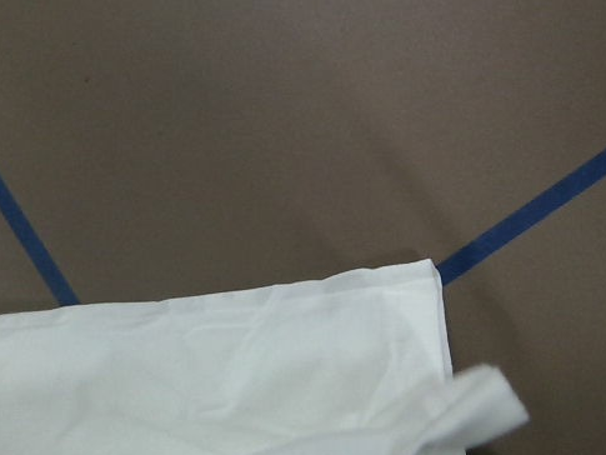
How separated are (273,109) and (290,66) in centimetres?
2.2

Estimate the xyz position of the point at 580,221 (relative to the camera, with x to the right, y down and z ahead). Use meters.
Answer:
(0.124, -0.002, 0.252)

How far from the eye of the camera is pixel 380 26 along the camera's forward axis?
270 millimetres

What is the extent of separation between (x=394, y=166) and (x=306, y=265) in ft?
0.21

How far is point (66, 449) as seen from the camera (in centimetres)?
29.7

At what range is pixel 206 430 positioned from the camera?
284 mm

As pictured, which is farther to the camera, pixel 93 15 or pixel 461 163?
pixel 93 15

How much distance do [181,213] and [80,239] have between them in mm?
56

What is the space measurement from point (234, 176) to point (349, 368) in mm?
107

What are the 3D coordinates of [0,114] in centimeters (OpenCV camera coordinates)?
(-16.1, -6.0, 31.4)

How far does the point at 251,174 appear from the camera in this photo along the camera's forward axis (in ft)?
0.93

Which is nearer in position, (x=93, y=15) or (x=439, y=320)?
(x=439, y=320)

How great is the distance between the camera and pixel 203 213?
289mm

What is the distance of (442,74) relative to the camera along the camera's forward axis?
26.4cm

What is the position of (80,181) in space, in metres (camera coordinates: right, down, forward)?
(-0.114, -0.024, 0.304)

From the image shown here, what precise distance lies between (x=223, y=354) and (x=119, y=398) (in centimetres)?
5.6

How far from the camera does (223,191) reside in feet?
0.94

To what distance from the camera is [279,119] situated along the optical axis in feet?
0.92

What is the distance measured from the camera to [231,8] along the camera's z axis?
28.7 centimetres

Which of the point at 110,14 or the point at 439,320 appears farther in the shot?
the point at 110,14

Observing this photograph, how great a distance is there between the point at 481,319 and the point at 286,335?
9.0cm
